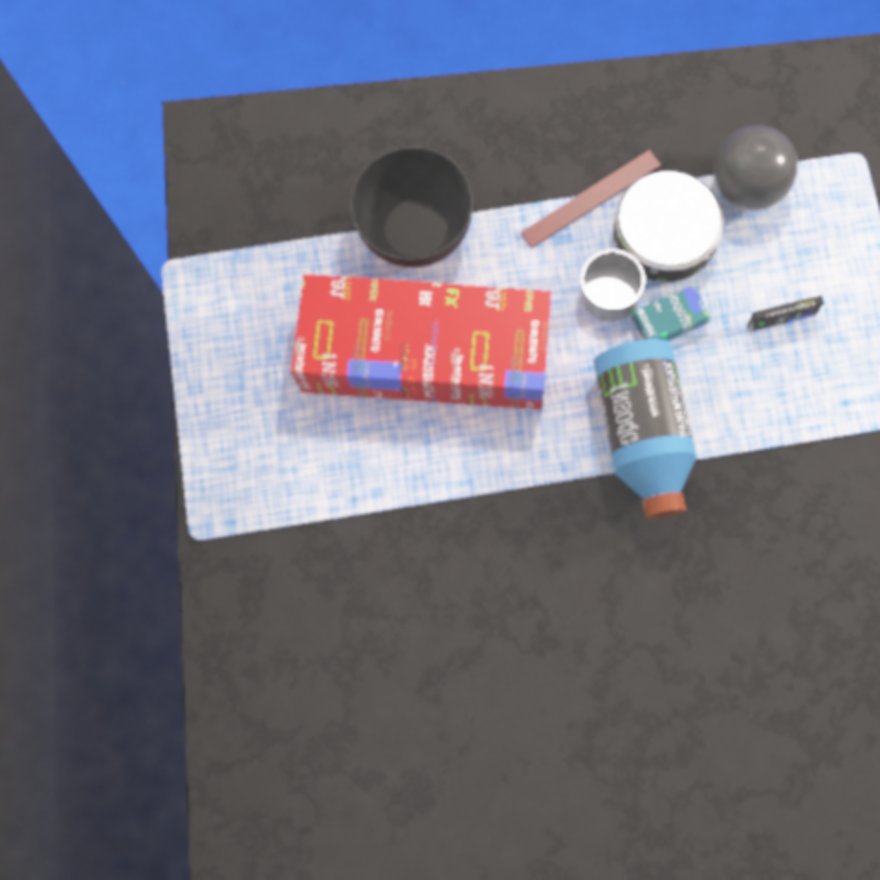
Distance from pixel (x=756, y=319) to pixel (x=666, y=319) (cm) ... 6.9
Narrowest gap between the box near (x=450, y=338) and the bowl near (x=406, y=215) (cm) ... 1.8
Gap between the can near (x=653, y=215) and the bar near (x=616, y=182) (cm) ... 0.9
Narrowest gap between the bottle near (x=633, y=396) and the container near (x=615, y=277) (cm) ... 4.0
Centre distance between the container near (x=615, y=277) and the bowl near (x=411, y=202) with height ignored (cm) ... 16.6
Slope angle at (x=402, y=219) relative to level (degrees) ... 0
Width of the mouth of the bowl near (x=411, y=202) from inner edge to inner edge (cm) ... 9.3
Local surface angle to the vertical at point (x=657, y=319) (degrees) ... 90
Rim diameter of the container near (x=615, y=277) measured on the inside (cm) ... 4.7
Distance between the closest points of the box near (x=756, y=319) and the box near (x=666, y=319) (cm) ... 3.0
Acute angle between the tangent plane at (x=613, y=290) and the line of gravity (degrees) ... 90
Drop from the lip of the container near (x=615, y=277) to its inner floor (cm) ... 2.6
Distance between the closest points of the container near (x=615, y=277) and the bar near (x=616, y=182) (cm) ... 4.3
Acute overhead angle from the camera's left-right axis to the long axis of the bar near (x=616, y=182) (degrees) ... 34
